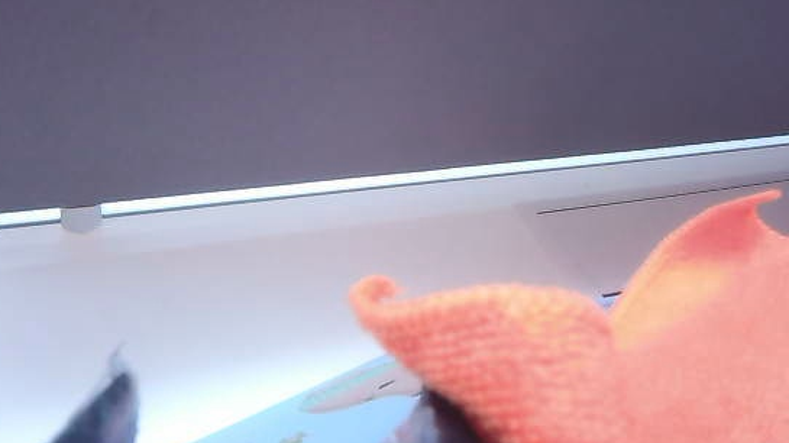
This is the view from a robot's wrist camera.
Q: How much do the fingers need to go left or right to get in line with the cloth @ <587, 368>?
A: 38 mm right.
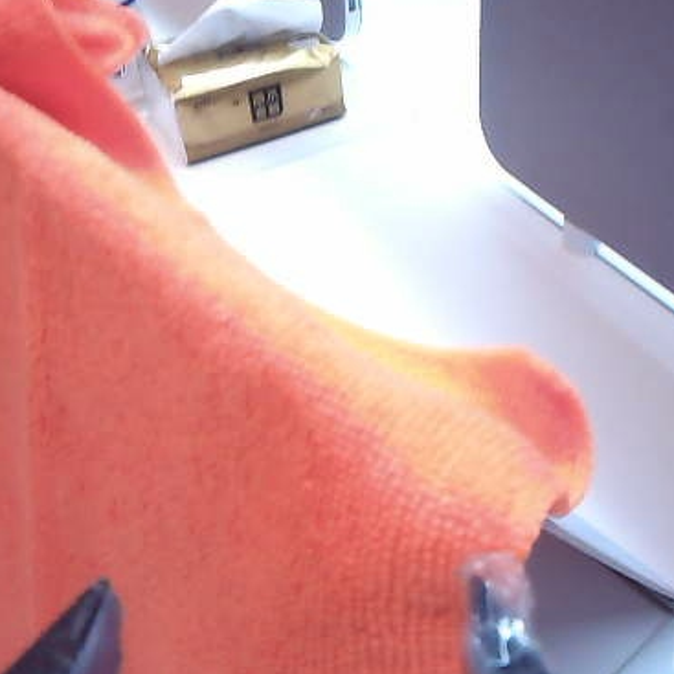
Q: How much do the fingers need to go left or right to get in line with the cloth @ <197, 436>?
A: 28 mm left.
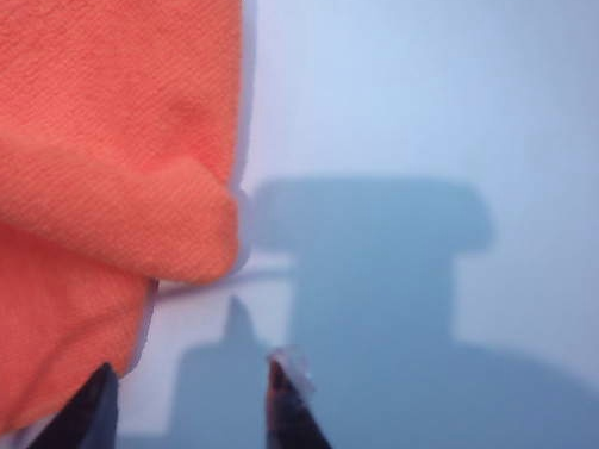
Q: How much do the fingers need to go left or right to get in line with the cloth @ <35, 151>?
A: 52 mm left.
